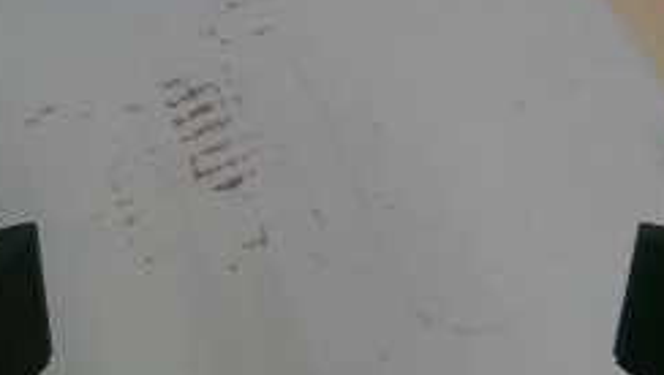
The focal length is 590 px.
Depth to the spot at pixel (x=197, y=370), please. I need it in centimetres. Round it. Say it as you would aloud.
Twenty-seven centimetres.
Estimate the camera's range to the spot at pixel (x=649, y=270). I need it in centimetres. Round it. Say it as you would aloud.
Nine centimetres.
For this image, is the white sheet at (x=379, y=47) less than 20 centimetres away from the camera? Write 1 for yes and 0 for no.
0
Q: distance between the white sheet at (x=379, y=47) and the spot at pixel (x=502, y=169), in centimetres? Round it. Say it as you would aloud.
Ten centimetres.
Compared to the spot at pixel (x=118, y=110), how much farther from the lens is the spot at pixel (x=507, y=52), in centimetres? Round it. Say it as you would aloud.
Six centimetres.
